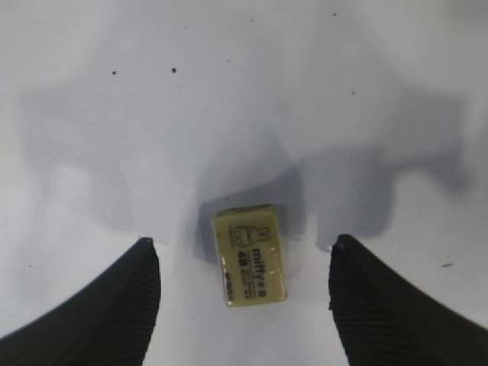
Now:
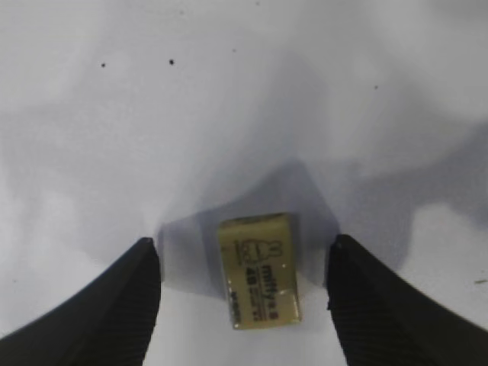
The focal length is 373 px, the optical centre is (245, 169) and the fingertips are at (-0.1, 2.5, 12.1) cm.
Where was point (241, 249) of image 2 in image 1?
[234, 234]
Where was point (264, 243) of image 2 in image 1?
[254, 229]
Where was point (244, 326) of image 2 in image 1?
[236, 303]
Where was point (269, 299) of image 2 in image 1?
[258, 279]
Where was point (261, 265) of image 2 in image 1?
[251, 249]
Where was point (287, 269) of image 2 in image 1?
[275, 252]
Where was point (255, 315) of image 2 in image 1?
[246, 293]
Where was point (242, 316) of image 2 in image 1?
[235, 295]
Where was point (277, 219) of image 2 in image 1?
[266, 209]
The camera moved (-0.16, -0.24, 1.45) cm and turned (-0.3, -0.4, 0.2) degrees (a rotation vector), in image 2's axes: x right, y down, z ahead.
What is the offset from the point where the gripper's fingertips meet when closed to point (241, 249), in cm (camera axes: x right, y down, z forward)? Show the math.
Match in image 1: (234, 234)
Lens distortion: small
Corrected for the turn = (234, 234) rotated by (0.3, 0.4, -0.2) degrees = (237, 232)
Disparity in y = 232 - 249 = -17 px
Pixels from centre = 232 - 169 = 63 px
Depth = (focal length * move down - pixels from centre * move ahead) / disparity = (373 * (-0.24) - 63 * 1.45) / (-17) = (-89.52 - 91.35) / (-17) = -180.87 / (-17) = 10.6 cm
Right of the camera = (x - centre x) * depth / focal length = (241 - 245) * 10.6 / 373 = -0.1 cm
Down from the camera = (y - centre y) * depth / focal length = (249 - 169) * 10.6 / 373 = 2.3 cm
From the fingertips = (right, down, depth) - fingertips = (-0.1, 2.3, 10.6) - (-0.1, 2.5, 12.1) = (0.0, -0.2, -1.5) cm
Would the fingertips close on that exact spot? yes
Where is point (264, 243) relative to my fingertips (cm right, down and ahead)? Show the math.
Match in image 1: (254, 229)
Lens distortion: small
Corrected for the turn = (254, 229) rotated by (0.3, 0.4, -0.2) degrees = (257, 227)
Disparity in y = 227 - 243 = -16 px
Pixels from centre = 227 - 169 = 58 px
Depth = (focal length * move down - pixels from centre * move ahead) / disparity = (373 * (-0.24) - 58 * 1.45) / (-16) = (-89.52 - 84.1) / (-16) = -173.62 / (-16) = 10.9 cm
Right of the camera = (x - centre x) * depth / focal length = (264 - 245) * 10.9 / 373 = 0.6 cm
Down from the camera = (y - centre y) * depth / focal length = (243 - 169) * 10.9 / 373 = 2.2 cm
From the fingertips = (right, down, depth) - fingertips = (0.6, 2.2, 10.9) - (-0.1, 2.5, 12.1) = (0.7, -0.3, -1.2) cm
Would the fingertips close on that exact spot? yes
